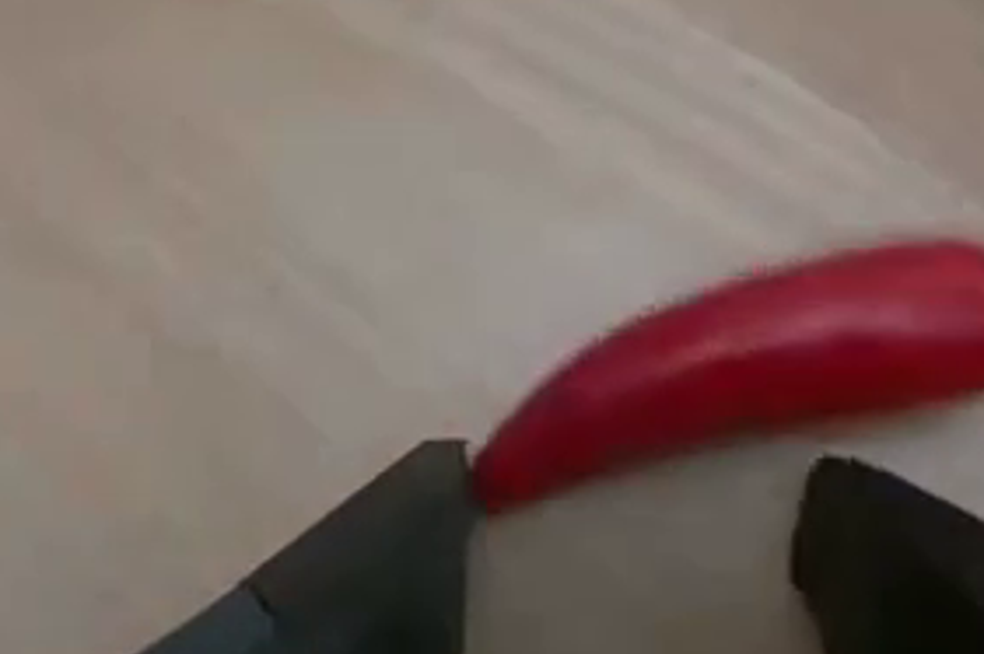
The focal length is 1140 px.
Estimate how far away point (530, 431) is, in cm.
10.6
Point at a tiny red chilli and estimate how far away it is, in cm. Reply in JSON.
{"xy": [880, 327], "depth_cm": 10.1}
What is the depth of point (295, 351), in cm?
11.7
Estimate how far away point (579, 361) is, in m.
0.107
